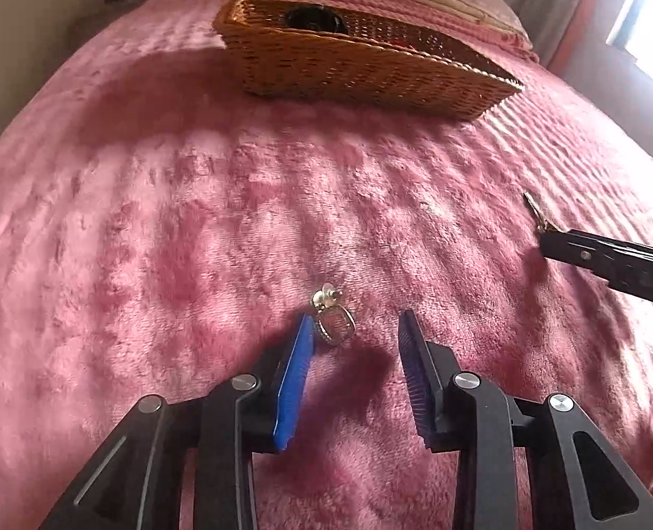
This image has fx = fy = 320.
woven wicker basket position in the image: (357, 61)
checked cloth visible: no
camera-nearest of the spot at pixel (359, 252) and the spot at pixel (329, 165): the spot at pixel (359, 252)
the pink plush blanket at (201, 211) z distance from camera: 14.6 centimetres
